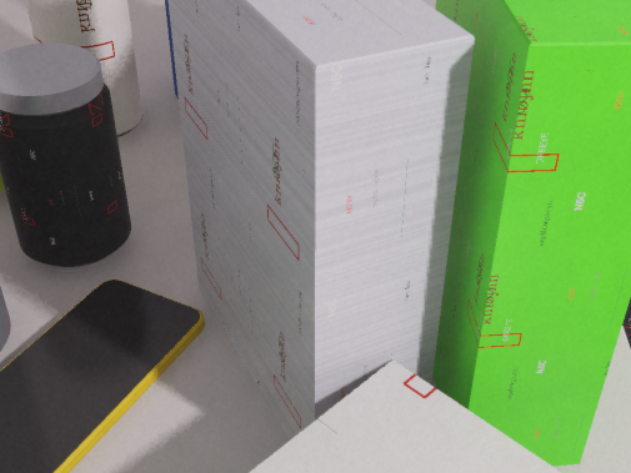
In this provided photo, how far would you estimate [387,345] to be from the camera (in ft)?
1.201

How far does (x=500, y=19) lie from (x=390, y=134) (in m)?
0.057

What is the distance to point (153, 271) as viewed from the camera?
20.58 inches

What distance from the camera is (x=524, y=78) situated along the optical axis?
275mm

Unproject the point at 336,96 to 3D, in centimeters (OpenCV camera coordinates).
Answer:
(0.7, -4.6, 28.0)

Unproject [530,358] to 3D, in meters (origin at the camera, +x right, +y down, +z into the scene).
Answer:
(0.091, 0.052, 0.357)

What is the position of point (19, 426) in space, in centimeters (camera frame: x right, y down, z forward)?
(-14.0, 9.0, 41.8)

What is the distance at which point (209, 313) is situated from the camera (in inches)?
19.40

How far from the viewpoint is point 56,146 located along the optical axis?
0.469 metres

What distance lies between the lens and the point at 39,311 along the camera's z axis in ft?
1.623

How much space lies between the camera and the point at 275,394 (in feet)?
1.375

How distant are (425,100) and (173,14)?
15.6cm

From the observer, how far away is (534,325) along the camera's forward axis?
13.58 inches

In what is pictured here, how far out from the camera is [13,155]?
47.5cm
